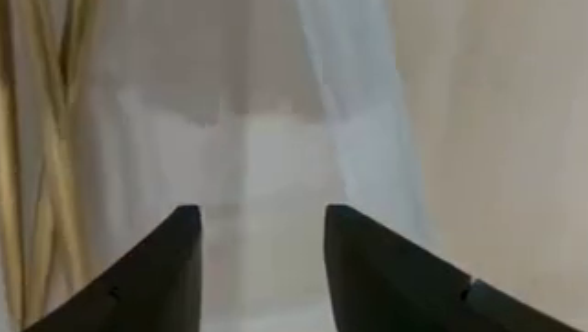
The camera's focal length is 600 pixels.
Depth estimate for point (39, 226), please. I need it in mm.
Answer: 149 millimeters
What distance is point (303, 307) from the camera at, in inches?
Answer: 6.5 inches
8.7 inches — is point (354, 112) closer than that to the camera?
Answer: yes
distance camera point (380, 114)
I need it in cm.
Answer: 14.1 centimeters
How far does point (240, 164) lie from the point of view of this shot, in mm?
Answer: 145 millimeters
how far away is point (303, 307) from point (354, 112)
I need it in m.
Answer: 0.056 meters
